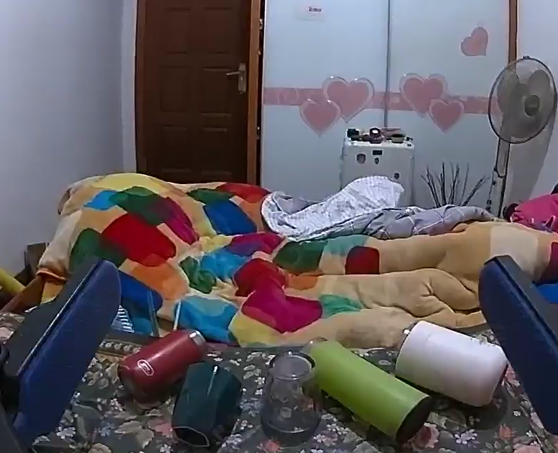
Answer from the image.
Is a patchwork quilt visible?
Yes.

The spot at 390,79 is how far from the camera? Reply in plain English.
The camera sees the spot at 390,79 at a depth of 2.23 meters.

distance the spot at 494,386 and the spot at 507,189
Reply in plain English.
Going straight from the spot at 494,386 to the spot at 507,189 covers 2.25 meters.

